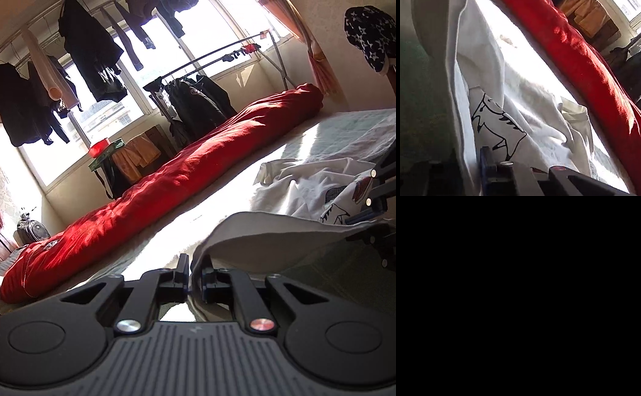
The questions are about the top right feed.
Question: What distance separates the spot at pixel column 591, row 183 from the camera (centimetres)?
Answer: 7.8 centimetres

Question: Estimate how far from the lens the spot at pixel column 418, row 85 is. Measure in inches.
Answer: 7.6 inches

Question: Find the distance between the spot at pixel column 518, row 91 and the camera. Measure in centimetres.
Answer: 33.5 centimetres

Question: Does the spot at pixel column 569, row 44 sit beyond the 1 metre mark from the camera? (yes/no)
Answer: No

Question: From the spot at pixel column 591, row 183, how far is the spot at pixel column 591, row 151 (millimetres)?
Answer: 381 millimetres

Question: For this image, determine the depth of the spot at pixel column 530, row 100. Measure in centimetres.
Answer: 34.5 centimetres

